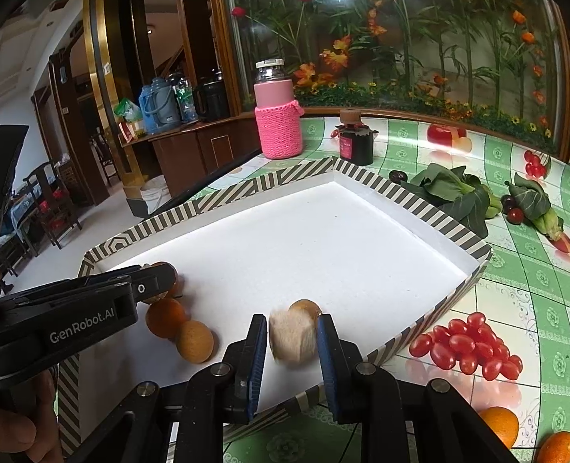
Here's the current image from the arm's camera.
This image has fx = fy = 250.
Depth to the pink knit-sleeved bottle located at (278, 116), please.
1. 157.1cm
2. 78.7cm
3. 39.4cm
3
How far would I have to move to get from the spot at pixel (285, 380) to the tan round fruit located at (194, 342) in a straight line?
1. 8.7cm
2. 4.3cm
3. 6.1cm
3
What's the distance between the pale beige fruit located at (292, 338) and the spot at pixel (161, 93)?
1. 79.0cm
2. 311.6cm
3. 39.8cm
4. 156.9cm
4
